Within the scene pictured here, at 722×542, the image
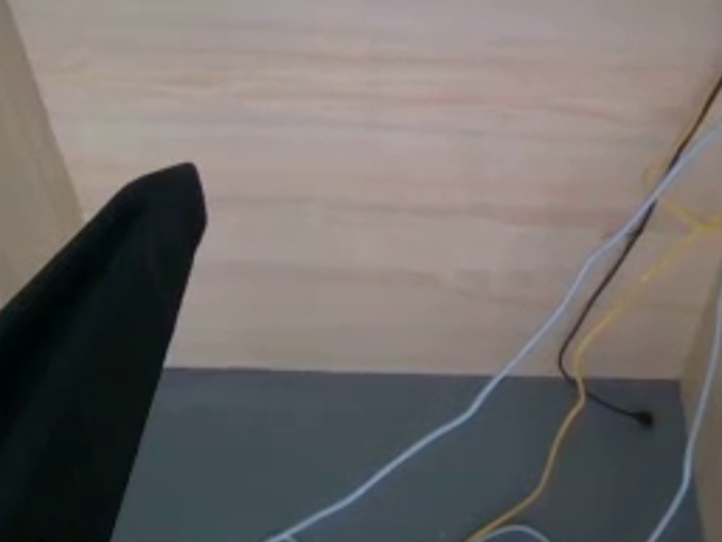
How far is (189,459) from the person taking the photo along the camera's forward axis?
121.7 centimetres

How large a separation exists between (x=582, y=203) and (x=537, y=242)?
0.265ft

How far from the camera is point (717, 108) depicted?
87.3 cm

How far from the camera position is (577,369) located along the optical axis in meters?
1.230

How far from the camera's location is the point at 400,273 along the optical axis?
112.8cm

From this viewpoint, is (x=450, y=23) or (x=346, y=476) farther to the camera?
(x=346, y=476)

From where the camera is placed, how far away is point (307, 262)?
113.3 centimetres

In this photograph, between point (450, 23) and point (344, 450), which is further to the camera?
point (344, 450)

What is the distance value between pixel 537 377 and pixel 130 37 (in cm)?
67.0

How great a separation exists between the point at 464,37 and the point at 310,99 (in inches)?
6.77

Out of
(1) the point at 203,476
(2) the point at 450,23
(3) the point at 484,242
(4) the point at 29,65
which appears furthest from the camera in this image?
(1) the point at 203,476

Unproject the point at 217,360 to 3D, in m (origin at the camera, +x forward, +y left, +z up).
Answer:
(1.311, 0.186, -0.124)

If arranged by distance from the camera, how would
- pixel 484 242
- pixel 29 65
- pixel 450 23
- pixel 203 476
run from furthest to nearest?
pixel 203 476, pixel 484 242, pixel 29 65, pixel 450 23

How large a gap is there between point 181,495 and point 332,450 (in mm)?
188

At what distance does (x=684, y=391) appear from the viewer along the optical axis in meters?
1.204

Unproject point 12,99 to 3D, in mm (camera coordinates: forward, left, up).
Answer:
(924, 320, 160)

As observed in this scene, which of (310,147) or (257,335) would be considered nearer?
(310,147)

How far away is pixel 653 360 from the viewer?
1204 mm

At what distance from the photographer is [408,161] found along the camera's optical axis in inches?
38.90

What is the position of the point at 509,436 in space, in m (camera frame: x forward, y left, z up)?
(1.195, -0.196, -0.217)

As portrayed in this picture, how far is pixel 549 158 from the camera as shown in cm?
96.0

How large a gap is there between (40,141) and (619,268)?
641mm

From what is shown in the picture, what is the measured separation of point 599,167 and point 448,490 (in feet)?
1.490
